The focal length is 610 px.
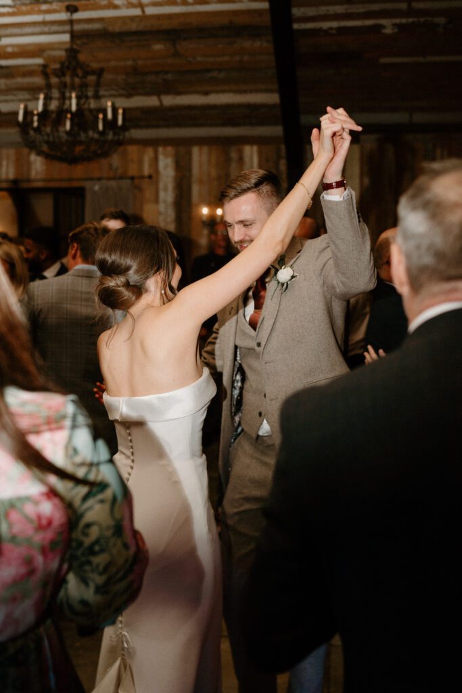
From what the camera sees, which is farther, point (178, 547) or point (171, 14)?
point (171, 14)

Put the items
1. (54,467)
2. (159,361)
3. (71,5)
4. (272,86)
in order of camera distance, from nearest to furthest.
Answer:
(54,467) < (159,361) < (71,5) < (272,86)

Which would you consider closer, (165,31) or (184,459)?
(184,459)

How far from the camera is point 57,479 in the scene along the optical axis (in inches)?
37.2

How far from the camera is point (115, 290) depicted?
6.34 feet

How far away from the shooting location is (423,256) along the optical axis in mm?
867

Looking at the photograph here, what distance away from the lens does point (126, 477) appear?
1.93 m

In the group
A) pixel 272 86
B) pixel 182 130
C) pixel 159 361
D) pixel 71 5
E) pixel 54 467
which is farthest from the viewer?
pixel 182 130

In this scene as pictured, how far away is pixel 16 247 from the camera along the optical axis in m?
3.12

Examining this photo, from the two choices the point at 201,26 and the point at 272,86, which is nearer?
the point at 201,26

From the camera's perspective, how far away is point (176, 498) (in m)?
1.87

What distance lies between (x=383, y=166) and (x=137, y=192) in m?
3.30

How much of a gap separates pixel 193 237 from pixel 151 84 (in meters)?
2.24

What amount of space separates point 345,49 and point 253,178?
384 cm

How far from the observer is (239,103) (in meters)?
7.23

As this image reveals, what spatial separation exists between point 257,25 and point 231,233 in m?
3.74

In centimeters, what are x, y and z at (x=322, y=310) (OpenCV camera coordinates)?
(30, -12, 202)

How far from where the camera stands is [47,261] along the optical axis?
4.97m

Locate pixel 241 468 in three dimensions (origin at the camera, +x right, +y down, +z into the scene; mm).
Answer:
(38, 425, 2127)

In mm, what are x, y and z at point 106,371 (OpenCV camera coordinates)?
(-404, 80, 1984)

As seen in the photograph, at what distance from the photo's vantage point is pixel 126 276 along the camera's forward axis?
1.93 metres

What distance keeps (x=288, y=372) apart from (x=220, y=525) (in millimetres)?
714

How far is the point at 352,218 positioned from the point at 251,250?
34 cm
